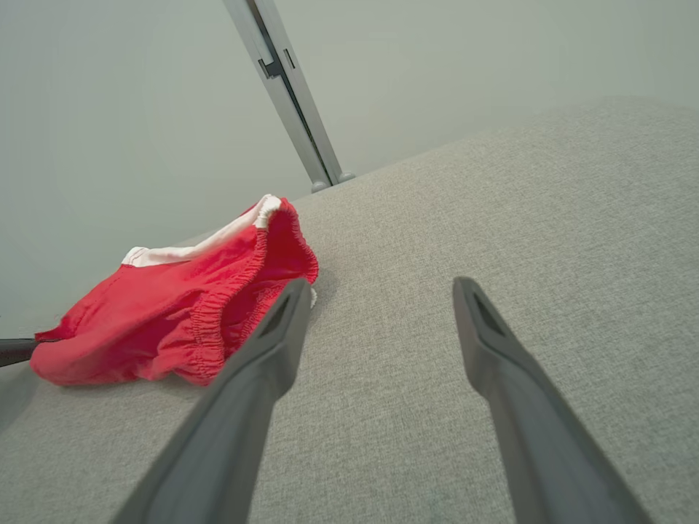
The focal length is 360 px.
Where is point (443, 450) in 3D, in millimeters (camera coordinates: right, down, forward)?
(45, 91, 170)

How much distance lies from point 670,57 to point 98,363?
41.44 inches

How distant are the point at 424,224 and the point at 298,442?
7.64 inches

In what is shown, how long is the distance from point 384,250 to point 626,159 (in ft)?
0.71

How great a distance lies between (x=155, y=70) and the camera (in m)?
0.69

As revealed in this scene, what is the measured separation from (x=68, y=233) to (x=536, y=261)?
1.02 m

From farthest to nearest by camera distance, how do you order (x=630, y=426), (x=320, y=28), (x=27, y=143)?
(x=27, y=143) → (x=320, y=28) → (x=630, y=426)

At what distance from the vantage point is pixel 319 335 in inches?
9.84

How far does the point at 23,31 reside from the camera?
641 millimetres

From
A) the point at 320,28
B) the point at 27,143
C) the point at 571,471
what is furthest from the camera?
the point at 27,143

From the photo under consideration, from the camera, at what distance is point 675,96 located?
72.0 cm

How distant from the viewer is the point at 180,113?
2.414 feet

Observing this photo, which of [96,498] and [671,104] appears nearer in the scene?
[96,498]

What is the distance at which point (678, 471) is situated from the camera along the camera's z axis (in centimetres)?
13.2

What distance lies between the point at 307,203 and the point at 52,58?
2.058ft

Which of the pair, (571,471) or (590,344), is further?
(590,344)

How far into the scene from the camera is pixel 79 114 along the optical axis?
72.6cm

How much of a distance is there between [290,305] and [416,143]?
752 mm

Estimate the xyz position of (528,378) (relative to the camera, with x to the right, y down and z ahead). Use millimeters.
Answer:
(38, 25, 73)

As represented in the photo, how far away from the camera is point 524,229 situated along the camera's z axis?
25.9cm

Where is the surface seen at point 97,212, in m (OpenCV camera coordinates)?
(-0.576, -0.113, 0.846)

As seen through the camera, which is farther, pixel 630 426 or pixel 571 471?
pixel 630 426

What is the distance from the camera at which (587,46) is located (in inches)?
26.45
